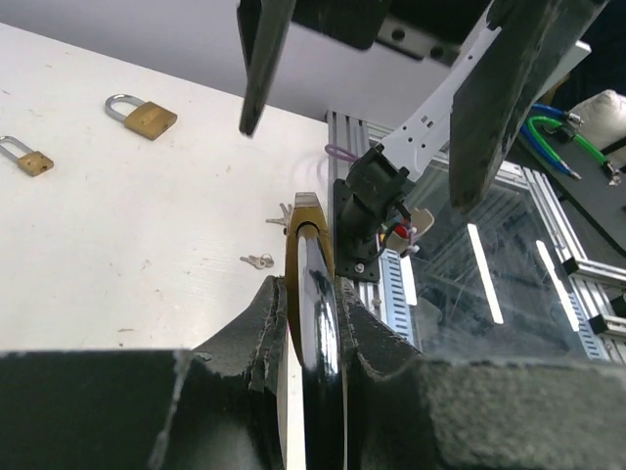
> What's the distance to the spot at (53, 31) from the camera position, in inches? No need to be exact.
27 in
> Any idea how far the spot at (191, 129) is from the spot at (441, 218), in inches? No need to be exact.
19 in
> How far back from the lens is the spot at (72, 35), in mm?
686 mm
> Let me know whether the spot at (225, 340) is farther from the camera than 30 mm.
yes
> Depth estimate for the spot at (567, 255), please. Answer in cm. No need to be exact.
78 cm
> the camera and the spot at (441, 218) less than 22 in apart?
no
